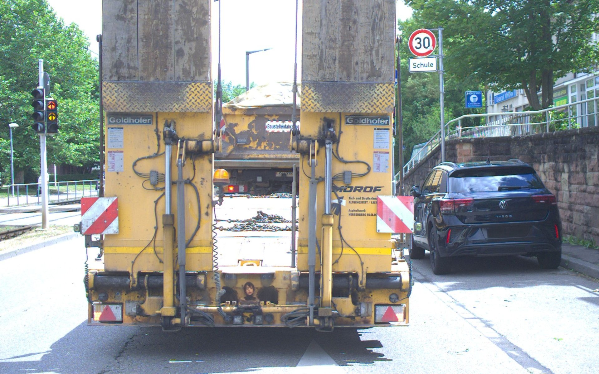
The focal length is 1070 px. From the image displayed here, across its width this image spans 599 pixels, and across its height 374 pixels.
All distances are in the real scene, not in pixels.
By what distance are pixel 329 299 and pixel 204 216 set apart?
1138 mm

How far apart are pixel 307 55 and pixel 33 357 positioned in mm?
3217

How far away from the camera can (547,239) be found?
14251mm

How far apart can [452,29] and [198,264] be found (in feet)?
62.4

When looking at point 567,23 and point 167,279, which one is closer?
point 167,279

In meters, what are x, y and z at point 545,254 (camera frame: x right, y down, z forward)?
(3.46, 0.98, 14.91)

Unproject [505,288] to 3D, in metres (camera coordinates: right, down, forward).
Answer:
(2.57, 1.29, 13.22)

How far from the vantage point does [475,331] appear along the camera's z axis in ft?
32.3

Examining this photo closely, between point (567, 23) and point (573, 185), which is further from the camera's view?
point (567, 23)

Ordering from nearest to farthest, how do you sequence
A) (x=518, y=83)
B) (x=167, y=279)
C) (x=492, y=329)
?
(x=167, y=279)
(x=492, y=329)
(x=518, y=83)

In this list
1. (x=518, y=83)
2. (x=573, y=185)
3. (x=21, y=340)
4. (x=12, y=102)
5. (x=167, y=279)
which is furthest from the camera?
(x=12, y=102)

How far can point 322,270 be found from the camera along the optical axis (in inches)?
323

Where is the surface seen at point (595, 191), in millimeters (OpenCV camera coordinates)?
(4611, 134, 16522)

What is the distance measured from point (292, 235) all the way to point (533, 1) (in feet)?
49.9

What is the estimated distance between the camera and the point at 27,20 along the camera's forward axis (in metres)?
65.3

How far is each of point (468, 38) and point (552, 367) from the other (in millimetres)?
18395

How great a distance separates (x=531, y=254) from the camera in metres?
14.5

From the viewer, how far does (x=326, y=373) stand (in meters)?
7.82

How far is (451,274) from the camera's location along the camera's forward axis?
1480cm

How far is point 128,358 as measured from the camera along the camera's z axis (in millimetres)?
8416

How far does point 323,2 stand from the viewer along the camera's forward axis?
8062 mm

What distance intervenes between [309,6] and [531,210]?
7042 mm

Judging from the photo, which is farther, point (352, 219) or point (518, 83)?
point (518, 83)
